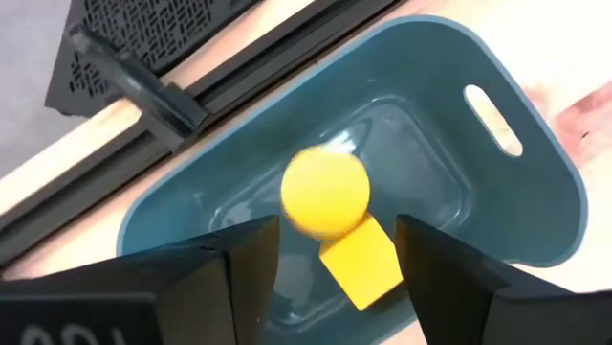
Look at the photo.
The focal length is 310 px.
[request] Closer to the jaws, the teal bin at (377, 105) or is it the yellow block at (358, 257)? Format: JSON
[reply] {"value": "yellow block"}
